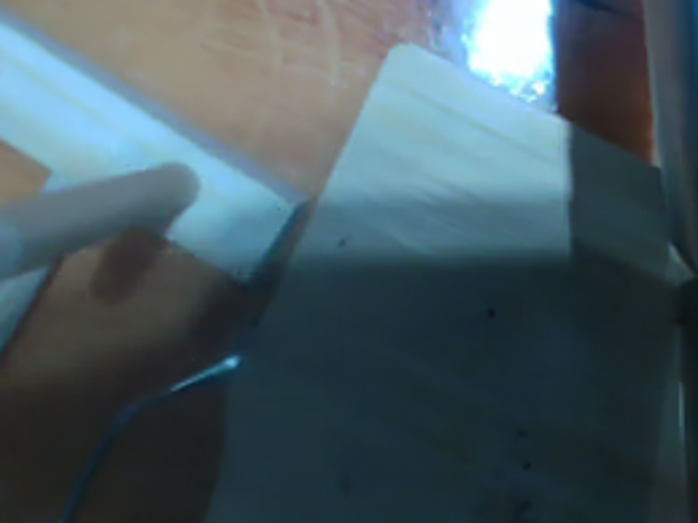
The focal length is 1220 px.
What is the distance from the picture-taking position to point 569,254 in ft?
0.779

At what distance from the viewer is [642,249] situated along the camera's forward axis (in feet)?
0.778

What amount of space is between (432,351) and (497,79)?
58mm

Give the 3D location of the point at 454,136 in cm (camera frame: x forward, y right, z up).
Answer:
(23.6, 2.0, 2.4)

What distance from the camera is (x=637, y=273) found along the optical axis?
0.237m

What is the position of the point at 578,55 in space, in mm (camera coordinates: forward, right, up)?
(250, 47, 43)

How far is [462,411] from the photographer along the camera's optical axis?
242mm

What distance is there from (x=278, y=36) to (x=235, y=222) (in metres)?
0.041

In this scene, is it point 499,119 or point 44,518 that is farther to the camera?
point 44,518

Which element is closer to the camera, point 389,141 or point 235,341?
point 389,141

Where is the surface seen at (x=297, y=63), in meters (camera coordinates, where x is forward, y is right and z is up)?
(0.255, -0.010, 0.040)

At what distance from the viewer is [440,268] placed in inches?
9.39

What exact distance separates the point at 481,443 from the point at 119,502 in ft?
0.263

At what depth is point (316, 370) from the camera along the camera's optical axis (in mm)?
242

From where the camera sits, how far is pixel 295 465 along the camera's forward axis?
0.245m

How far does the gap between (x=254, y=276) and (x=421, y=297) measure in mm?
33

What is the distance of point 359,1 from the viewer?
0.252 metres

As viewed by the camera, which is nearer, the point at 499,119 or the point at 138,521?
the point at 499,119

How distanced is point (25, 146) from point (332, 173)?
0.058 meters

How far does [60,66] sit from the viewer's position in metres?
0.240
